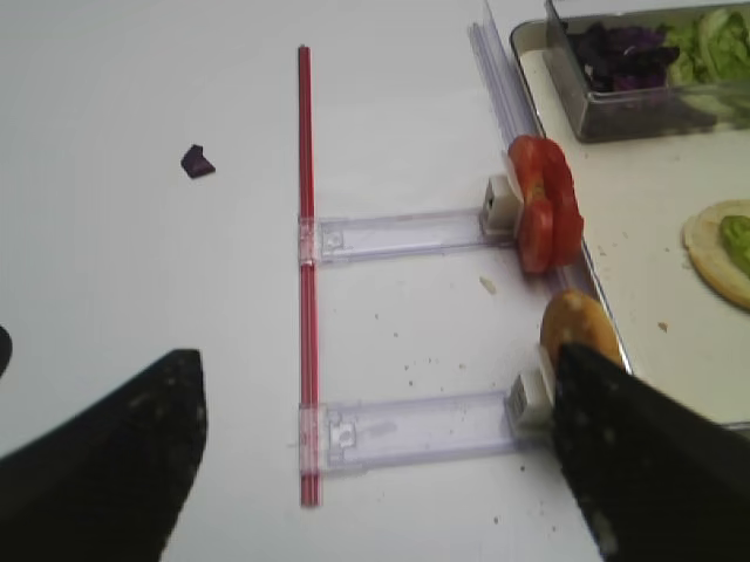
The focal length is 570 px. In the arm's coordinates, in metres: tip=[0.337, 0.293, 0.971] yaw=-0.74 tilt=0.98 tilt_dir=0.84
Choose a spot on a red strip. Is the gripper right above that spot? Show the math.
Red strip: at (308, 303)
Spot straight below the gripper: (377, 546)
Offset right in the picture ~ -0.046 m
Offset up in the picture ~ 0.146 m
Picture right, in the arm's axes = (cos(yaw), sin(yaw)) = (cos(-0.74), sin(-0.74)) = (0.738, -0.674)
Picture up, in the arm's axes = (-sin(yaw), cos(yaw)) = (0.674, 0.738)
Move = offset right * picture right + offset up * picture up = -0.046 * (0.738, -0.674) + 0.146 * (0.674, 0.738) = (0.064, 0.139) m
Target = tip + move = (0.337, 0.293) + (0.064, 0.139) = (0.401, 0.432) m
Length of the move = sqrt(0.064**2 + 0.139**2) = 0.153 m
Lined up (within 0.02 m)? 0.153 >= 0.02, so no
